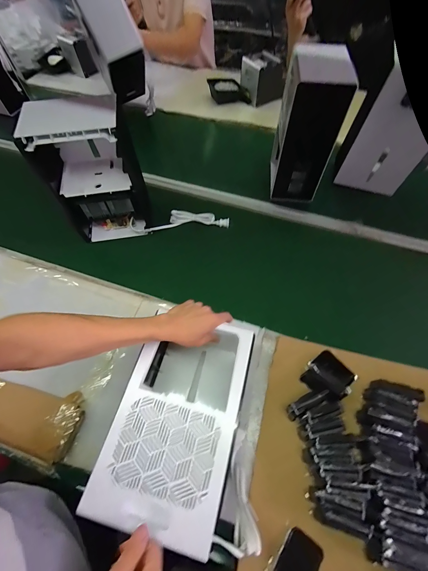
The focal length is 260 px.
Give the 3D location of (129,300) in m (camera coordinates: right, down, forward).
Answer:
(-0.235, 0.042, 0.722)

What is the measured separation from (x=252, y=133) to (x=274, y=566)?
1331 mm

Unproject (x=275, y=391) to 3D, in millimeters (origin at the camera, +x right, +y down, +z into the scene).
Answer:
(141, 244, 595)

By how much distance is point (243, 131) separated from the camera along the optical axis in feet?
3.68

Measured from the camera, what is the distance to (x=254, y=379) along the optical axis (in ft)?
1.98

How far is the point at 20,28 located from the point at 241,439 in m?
2.01

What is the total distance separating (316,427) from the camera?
49.8 centimetres

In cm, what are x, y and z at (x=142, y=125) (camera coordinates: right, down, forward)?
(-29.0, -64.6, 104.9)

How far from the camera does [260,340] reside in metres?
0.64

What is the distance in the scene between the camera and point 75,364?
0.65m

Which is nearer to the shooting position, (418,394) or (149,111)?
(418,394)

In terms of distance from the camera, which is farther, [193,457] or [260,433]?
[260,433]

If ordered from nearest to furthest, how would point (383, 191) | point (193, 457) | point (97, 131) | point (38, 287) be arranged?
point (193, 457) < point (97, 131) < point (38, 287) < point (383, 191)

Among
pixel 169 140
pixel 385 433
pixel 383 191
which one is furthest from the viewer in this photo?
pixel 169 140

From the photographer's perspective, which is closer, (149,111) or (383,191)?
(383,191)

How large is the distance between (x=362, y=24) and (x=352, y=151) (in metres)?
0.69

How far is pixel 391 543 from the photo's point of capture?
1.372ft

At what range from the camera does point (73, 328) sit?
1.290 ft

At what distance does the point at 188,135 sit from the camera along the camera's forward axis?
112.4 cm

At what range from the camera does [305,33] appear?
1.04 metres

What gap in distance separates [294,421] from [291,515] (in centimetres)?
15.9

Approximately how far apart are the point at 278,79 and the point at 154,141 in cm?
57.7

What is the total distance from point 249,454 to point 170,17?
6.471 ft
